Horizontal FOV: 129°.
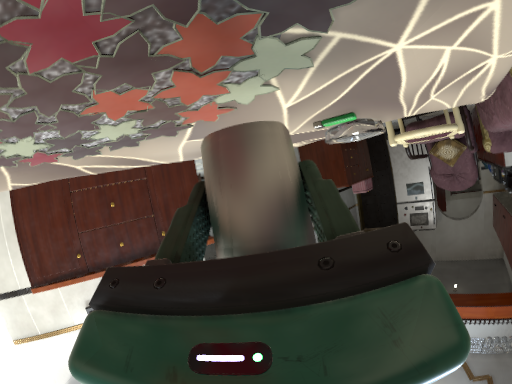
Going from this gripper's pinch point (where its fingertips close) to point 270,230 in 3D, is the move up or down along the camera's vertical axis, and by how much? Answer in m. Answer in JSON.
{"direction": "down", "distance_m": 0.025}

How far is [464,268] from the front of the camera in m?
2.659

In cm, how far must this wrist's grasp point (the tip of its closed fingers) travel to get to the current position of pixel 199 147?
27.9

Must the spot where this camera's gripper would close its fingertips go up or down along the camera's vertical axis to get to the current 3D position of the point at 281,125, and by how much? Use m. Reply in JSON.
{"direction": "up", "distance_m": 0.032}

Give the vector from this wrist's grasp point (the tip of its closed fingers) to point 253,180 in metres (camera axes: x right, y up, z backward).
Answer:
(-0.001, 0.000, 0.041)

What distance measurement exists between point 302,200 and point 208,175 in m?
0.054

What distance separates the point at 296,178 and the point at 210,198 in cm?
4.9

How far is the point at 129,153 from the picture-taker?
12.12 inches

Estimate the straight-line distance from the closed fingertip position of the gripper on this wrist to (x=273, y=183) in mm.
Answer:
41

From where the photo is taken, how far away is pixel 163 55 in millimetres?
103

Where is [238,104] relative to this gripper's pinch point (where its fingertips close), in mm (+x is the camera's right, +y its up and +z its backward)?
(-18, 85, -71)

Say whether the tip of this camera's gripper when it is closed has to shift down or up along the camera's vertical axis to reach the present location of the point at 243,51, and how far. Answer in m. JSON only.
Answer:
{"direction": "up", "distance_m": 0.081}

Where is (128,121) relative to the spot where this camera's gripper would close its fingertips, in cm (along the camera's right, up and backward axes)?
(-11.9, 6.0, -3.0)

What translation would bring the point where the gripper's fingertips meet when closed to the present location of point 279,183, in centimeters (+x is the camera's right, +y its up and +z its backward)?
(1.2, -0.1, 3.8)

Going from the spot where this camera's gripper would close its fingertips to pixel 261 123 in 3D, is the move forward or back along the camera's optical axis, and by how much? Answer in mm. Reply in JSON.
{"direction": "back", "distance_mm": 38}

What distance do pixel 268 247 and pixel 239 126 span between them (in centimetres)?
6.3

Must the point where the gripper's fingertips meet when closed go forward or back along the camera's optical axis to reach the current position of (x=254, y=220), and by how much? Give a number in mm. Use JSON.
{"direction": "back", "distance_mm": 41}

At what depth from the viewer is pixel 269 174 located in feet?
0.370

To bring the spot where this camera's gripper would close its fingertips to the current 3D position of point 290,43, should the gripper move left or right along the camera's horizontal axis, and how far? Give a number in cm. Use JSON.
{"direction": "right", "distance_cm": 2.2}

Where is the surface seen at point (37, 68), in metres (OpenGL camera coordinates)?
(-0.111, 0.063, -0.064)
